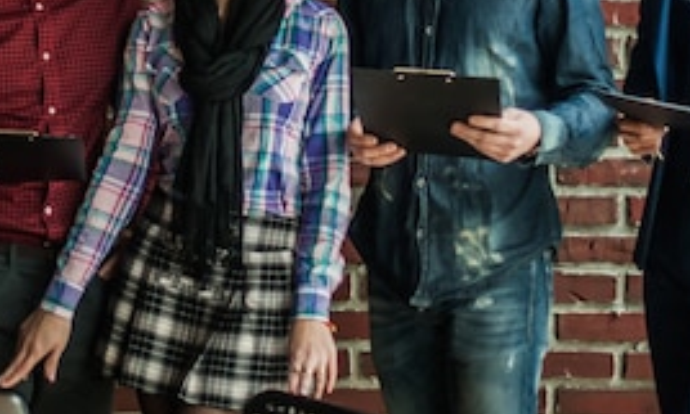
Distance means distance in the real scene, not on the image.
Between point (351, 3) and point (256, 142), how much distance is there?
387mm

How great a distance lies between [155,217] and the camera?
3242mm

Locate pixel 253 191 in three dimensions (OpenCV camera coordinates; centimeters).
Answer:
(-16, -3, 315)

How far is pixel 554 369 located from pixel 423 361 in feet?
2.91

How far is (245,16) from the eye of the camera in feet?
10.3

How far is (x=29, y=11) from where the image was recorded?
3.35m

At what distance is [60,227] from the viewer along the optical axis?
3.37m

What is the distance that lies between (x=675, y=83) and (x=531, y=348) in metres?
0.54

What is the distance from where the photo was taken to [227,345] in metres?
3.18

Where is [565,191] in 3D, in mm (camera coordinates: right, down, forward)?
(491, -36, 4087)

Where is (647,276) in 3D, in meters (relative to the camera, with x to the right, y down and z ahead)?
(0.53, 0.12, 3.21)

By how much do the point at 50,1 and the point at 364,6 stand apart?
0.59m

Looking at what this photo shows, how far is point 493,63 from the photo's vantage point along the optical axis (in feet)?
10.6

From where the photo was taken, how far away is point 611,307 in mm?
4135

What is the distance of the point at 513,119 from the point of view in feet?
10.0

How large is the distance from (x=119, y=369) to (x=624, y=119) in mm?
1003

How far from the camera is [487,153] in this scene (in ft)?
10.0

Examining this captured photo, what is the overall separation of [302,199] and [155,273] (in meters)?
0.29
